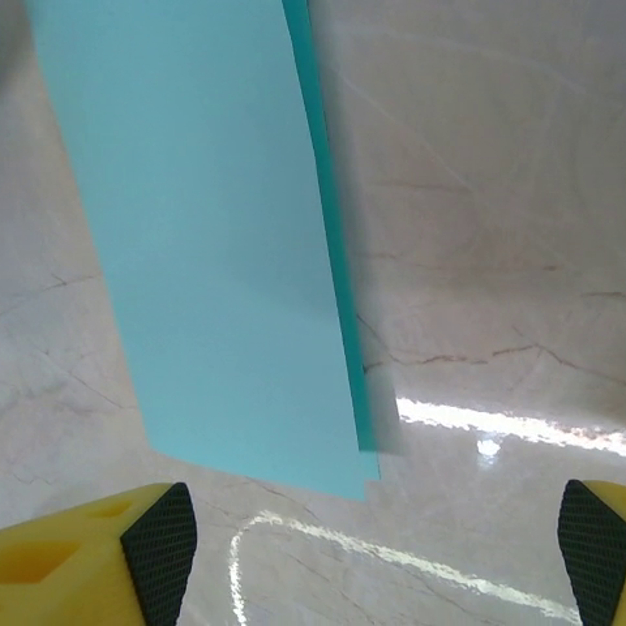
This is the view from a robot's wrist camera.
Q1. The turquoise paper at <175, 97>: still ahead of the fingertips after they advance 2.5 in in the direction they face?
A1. yes

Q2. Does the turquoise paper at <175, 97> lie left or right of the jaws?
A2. left

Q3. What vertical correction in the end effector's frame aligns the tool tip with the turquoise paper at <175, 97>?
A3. up by 2.5 in

